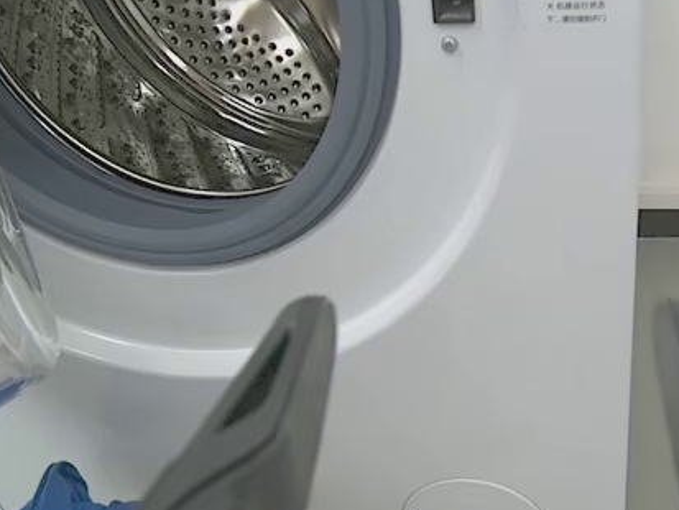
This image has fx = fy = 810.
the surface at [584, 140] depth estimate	16.6 inches
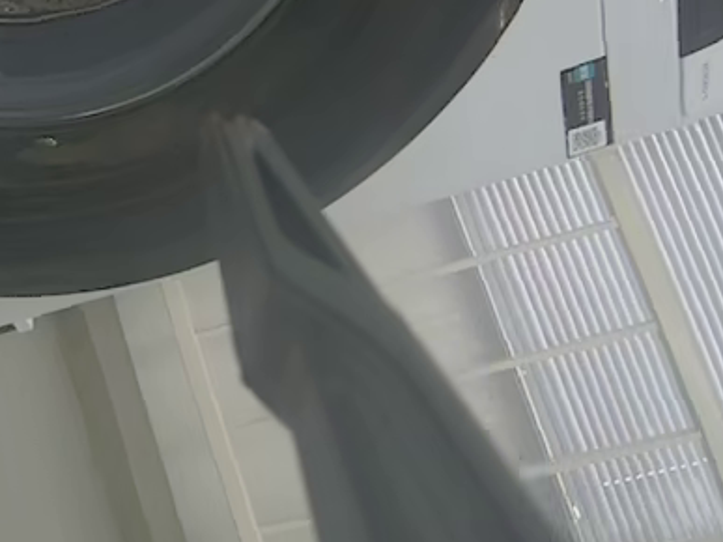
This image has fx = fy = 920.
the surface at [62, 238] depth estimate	19.6 inches
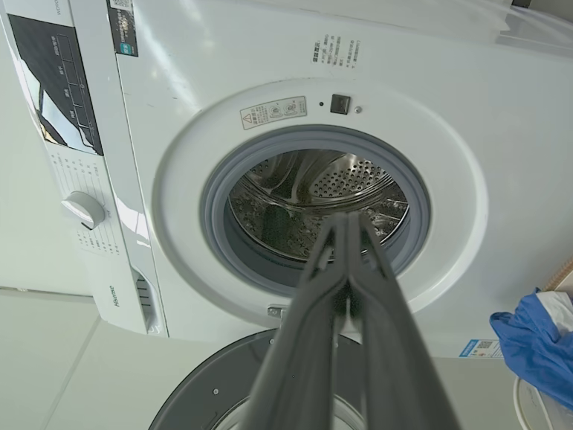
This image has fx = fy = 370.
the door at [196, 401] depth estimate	24.2 inches
